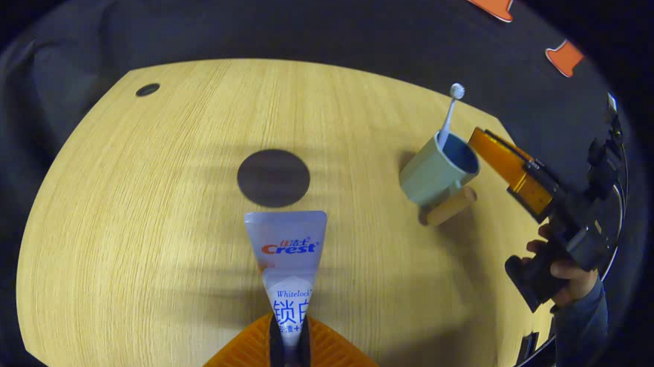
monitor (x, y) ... monitor not visible
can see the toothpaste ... yes
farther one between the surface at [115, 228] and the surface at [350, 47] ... the surface at [350, 47]
